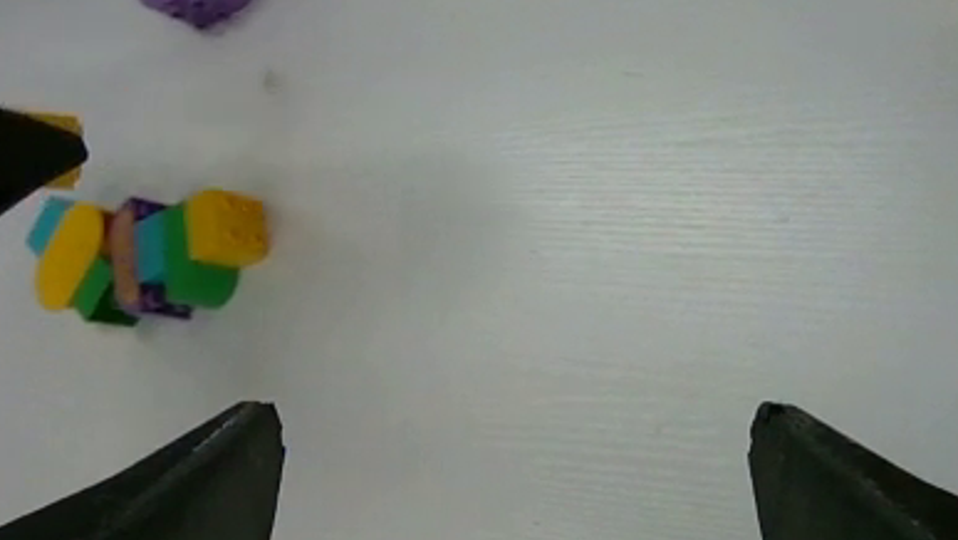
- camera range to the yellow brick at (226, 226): 0.461 m
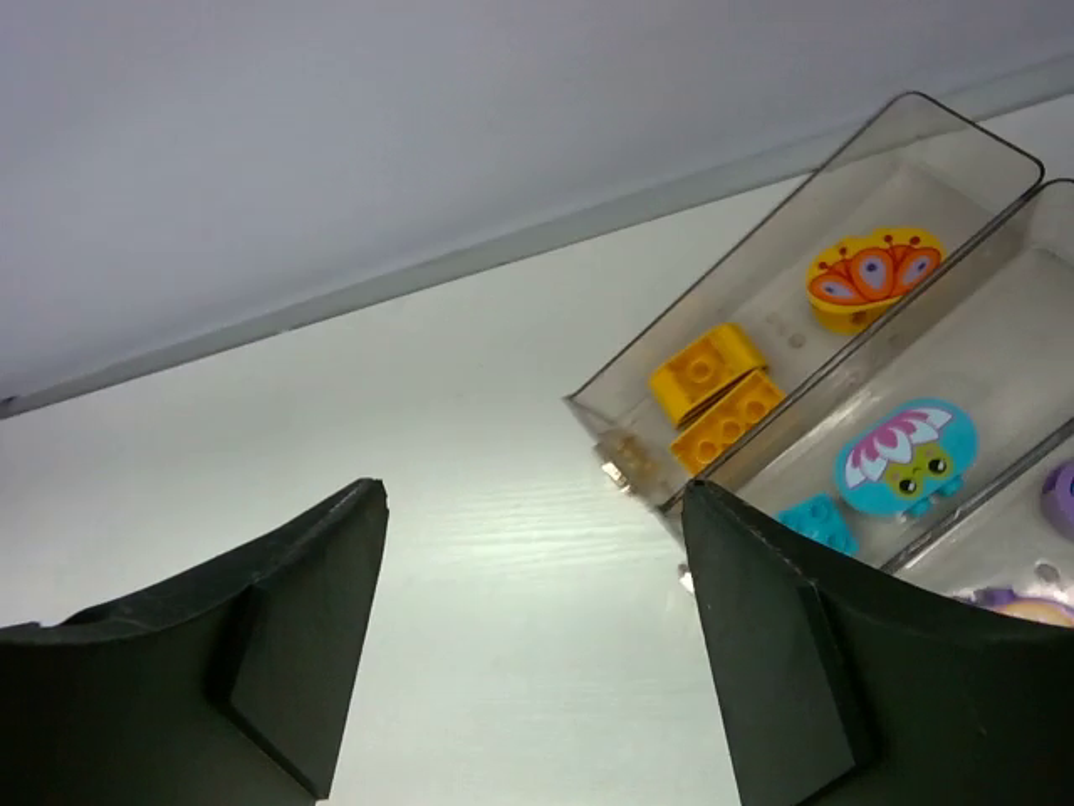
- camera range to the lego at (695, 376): 0.365 m
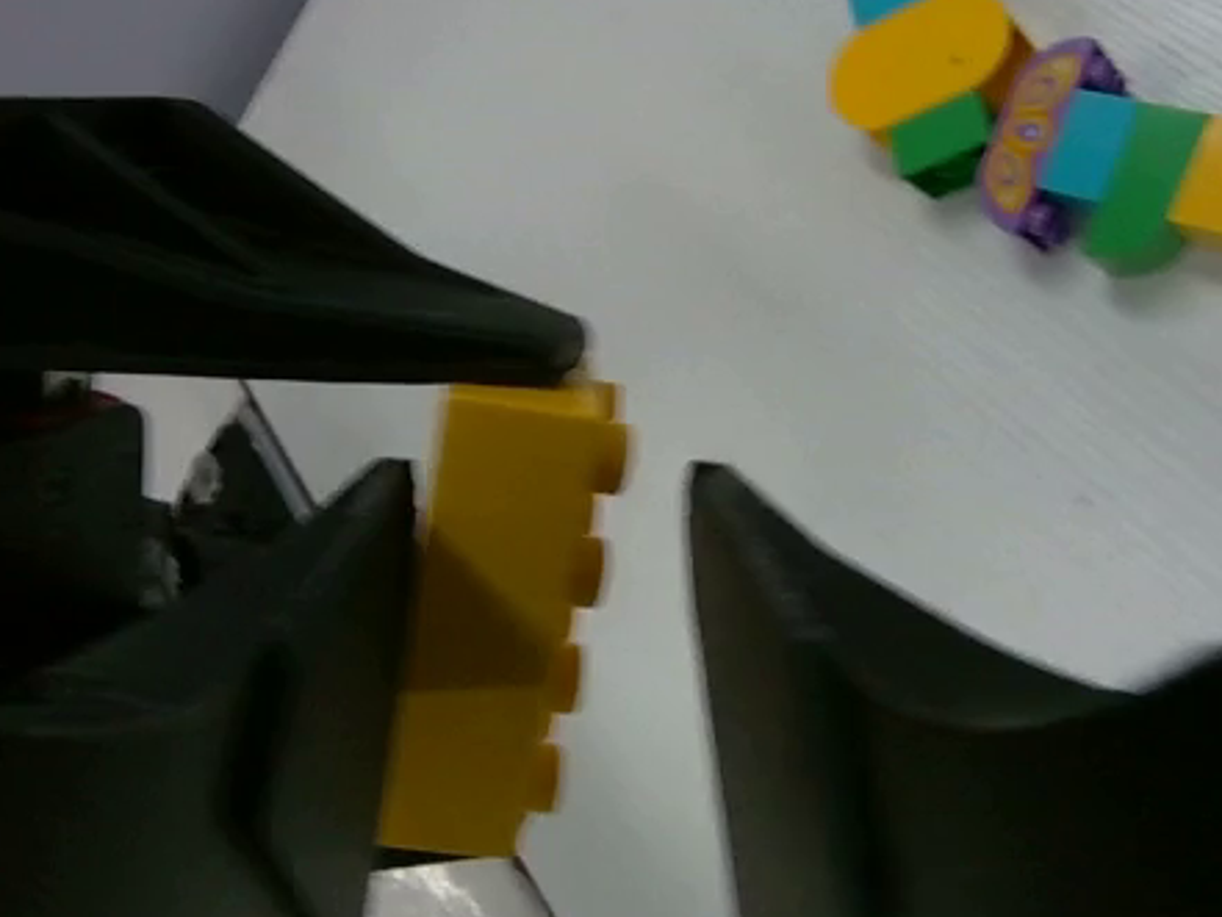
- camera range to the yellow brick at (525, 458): 0.131 m
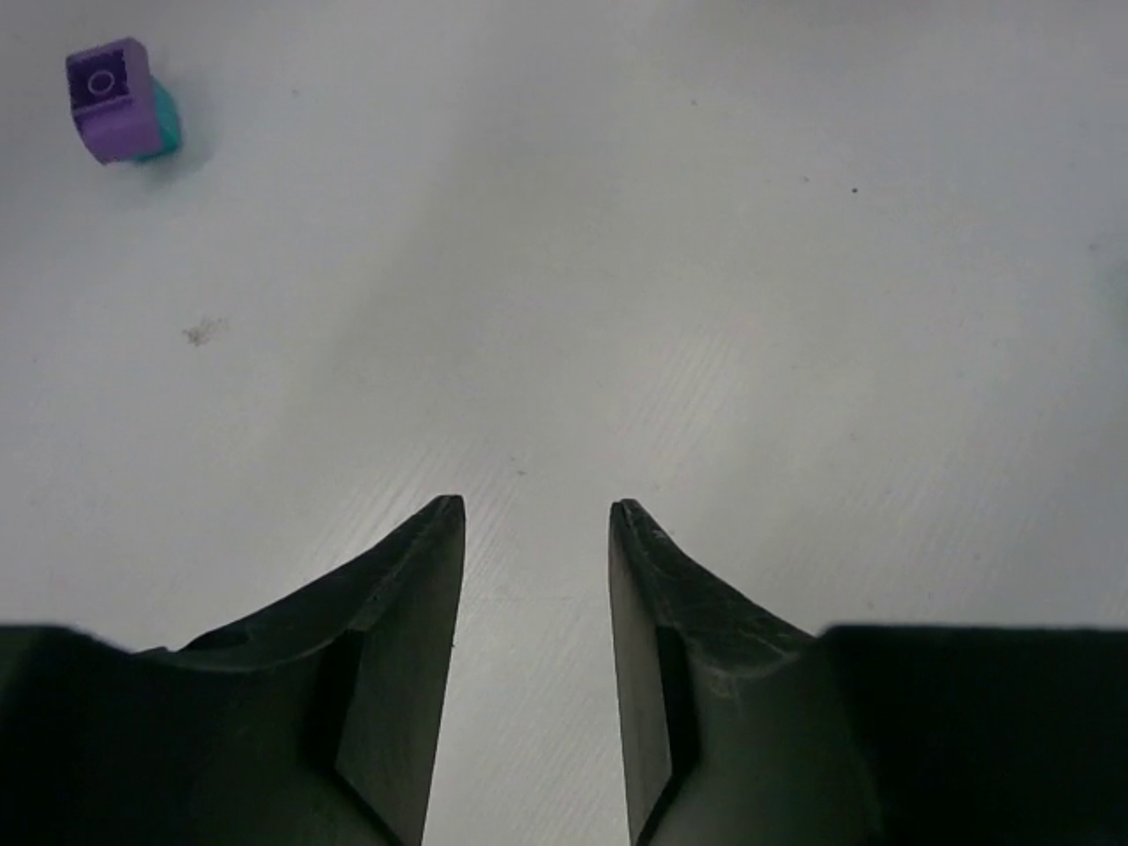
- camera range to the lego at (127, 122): 0.329 m
